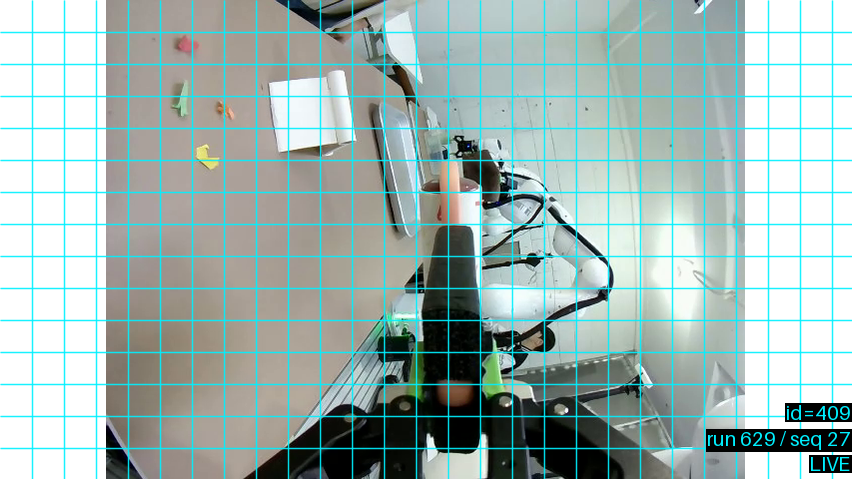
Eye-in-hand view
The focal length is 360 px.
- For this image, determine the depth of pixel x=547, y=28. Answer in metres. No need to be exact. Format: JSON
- {"result_m": 3.2}
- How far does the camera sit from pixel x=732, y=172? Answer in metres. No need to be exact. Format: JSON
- {"result_m": 1.6}
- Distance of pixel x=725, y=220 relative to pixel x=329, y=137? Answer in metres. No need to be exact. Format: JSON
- {"result_m": 2.5}
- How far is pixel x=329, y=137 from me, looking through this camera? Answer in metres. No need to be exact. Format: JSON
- {"result_m": 0.5}
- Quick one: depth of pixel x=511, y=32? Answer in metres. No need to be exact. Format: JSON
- {"result_m": 3.3}
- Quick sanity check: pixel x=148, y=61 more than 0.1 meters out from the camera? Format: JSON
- {"result": true}
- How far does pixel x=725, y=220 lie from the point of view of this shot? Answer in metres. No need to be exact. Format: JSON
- {"result_m": 1.8}
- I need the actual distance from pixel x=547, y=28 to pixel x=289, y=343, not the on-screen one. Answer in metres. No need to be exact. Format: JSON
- {"result_m": 3.9}
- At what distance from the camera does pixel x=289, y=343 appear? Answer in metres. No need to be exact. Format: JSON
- {"result_m": 0.4}
